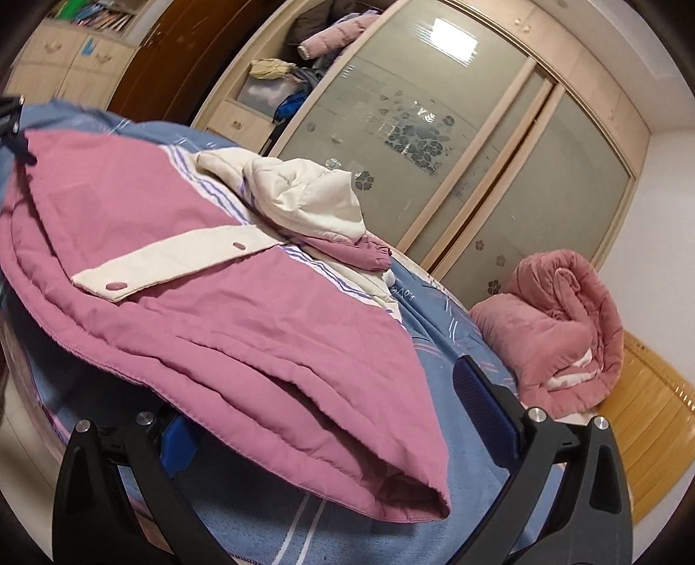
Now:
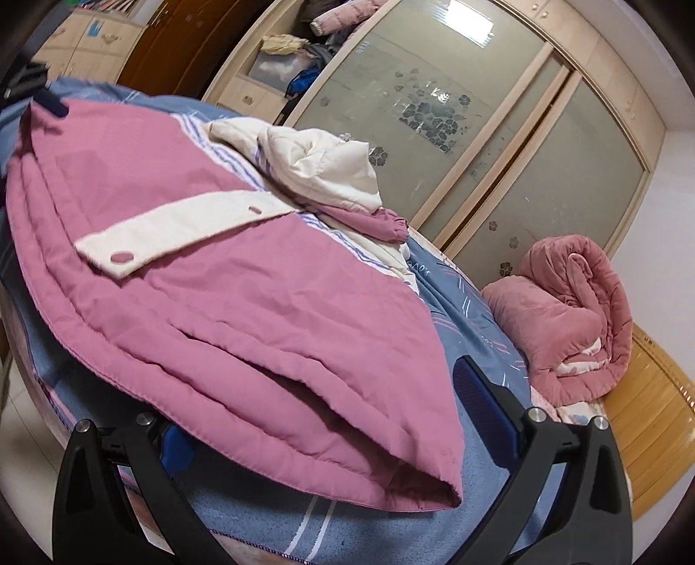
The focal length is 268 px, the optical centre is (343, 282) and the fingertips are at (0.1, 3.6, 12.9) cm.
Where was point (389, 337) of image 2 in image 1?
[371, 361]
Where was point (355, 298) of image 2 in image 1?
[337, 328]
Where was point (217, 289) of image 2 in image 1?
[208, 315]
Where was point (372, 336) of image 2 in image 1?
[355, 359]
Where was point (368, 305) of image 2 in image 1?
[350, 333]
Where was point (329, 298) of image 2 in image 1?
[313, 326]
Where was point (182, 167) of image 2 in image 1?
[170, 203]
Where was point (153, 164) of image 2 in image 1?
[142, 202]
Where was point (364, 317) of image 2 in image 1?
[346, 344]
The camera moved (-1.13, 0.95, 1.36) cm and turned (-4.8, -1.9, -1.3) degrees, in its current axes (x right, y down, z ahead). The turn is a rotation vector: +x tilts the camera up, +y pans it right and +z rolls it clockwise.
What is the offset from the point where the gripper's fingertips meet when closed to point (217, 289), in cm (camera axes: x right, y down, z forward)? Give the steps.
In image 1: (208, 315)
Lens distortion: too large to triangulate
Estimated depth ≈ 14.9 cm
Right of the camera ≈ -7.6 cm
Down from the camera ≈ 0.4 cm
From the fingertips = (right, down, depth) - fingertips = (-7.6, 0.4, 14.9) - (0.1, 3.6, 12.9) = (-7.7, -3.2, 2.0) cm
Between the fingers? no
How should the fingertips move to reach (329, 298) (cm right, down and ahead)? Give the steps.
In image 1: (313, 326)
Lens distortion: too large to triangulate
Estimated depth ≈ 20.6 cm
Right of the camera = (x - centre x) · depth / focal length = (329 - 343) · 20.6 / 268 = -1.1 cm
Down from the camera = (y - centre y) · depth / focal length = (298 - 282) · 20.6 / 268 = 1.2 cm
From the fingertips = (right, down, depth) - fingertips = (-1.1, 1.2, 20.6) - (0.1, 3.6, 12.9) = (-1.2, -2.4, 7.7) cm
Between the fingers? no
